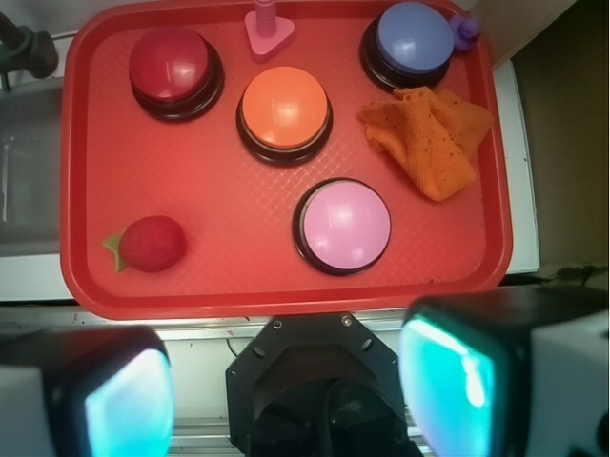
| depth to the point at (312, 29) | 28 centimetres |
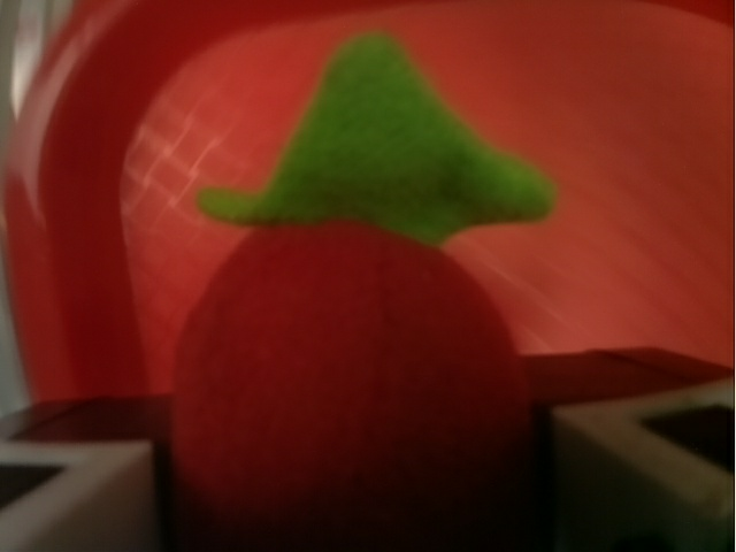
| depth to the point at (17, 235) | 7 centimetres |
